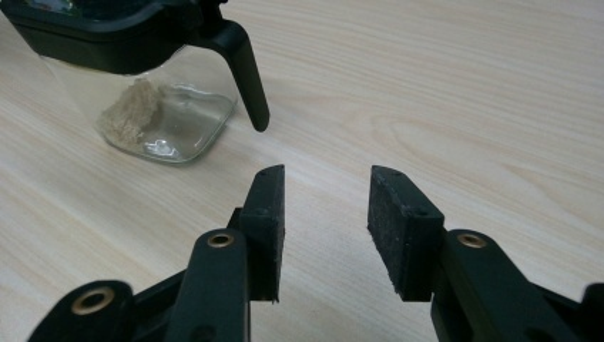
Question: Give the pixel coordinates of a jar. If it isn't there, say 'none'.
Answer: <168, 121>

Question: I need the actual distance from the point at <473, 238> to the point at <143, 215>, not the on-screen one.
Answer: approximately 157 millimetres

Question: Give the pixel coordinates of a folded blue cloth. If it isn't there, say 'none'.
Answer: none

